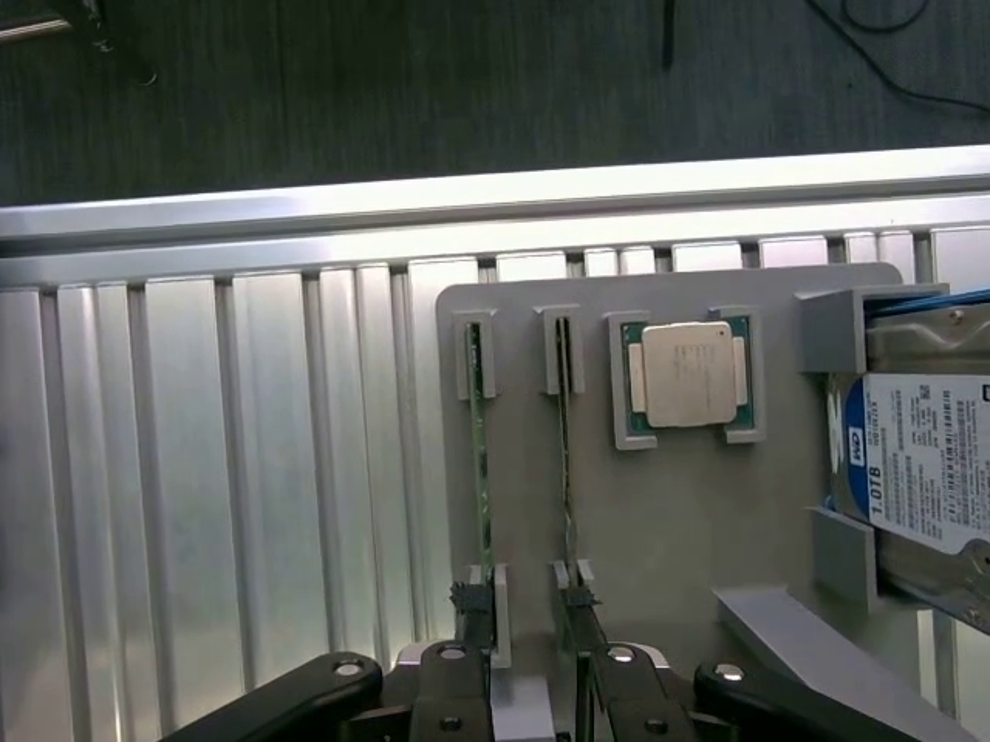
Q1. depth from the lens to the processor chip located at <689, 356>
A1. Maybe 25.4 centimetres.

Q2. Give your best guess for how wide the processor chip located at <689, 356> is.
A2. Best guess: 3.8 centimetres.

